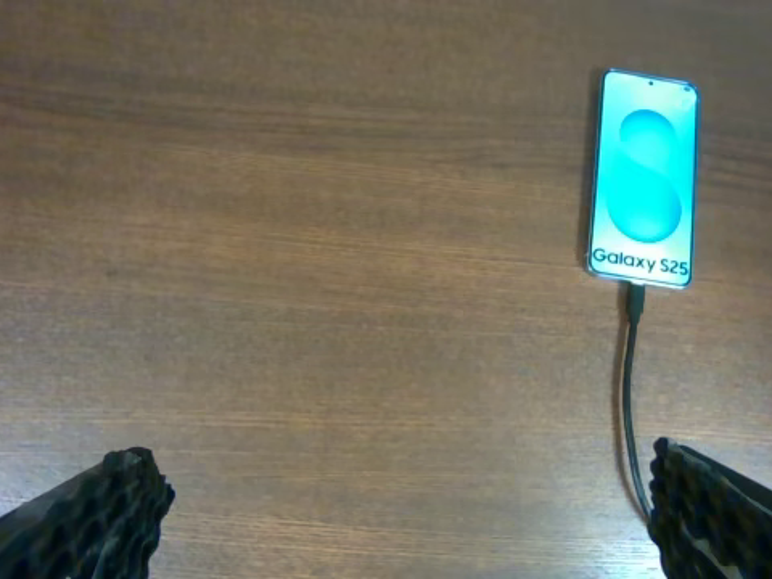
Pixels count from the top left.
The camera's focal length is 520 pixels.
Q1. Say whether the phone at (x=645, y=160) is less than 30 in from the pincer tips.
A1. Yes.

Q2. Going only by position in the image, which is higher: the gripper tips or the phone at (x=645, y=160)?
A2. The phone at (x=645, y=160).

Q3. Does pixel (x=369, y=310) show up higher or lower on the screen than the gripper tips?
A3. Higher.

